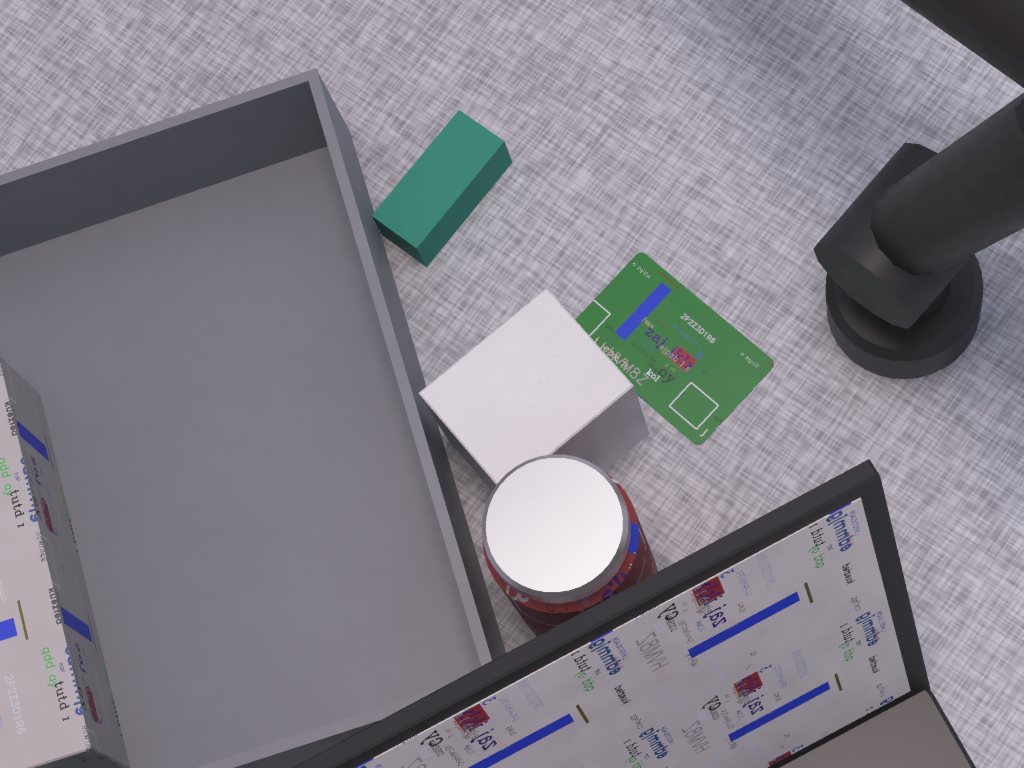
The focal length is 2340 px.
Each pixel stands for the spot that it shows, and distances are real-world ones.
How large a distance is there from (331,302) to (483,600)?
17.6 cm

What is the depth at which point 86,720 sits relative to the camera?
1017mm

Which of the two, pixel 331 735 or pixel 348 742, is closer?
pixel 348 742

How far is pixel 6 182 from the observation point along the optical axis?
1.08 metres

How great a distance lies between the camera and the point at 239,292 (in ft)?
3.71

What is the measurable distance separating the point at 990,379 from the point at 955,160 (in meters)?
0.24

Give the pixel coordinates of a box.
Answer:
(536, 396)

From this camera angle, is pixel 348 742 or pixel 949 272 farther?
pixel 949 272

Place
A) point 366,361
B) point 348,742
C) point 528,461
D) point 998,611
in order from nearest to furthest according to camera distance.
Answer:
point 348,742 → point 528,461 → point 998,611 → point 366,361

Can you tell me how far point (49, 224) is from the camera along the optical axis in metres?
1.14

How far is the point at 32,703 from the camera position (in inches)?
40.10

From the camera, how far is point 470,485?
3.569 feet

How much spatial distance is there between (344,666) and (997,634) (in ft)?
0.96

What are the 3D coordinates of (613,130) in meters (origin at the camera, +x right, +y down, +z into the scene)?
(0.049, -0.123, 1.129)

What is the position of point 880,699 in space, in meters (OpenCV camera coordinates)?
(0.158, 0.136, 1.003)

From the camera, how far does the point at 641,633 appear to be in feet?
2.79

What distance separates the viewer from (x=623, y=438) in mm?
1059

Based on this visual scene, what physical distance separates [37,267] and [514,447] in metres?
0.29

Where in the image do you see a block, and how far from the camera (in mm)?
(442, 188), 1105 mm
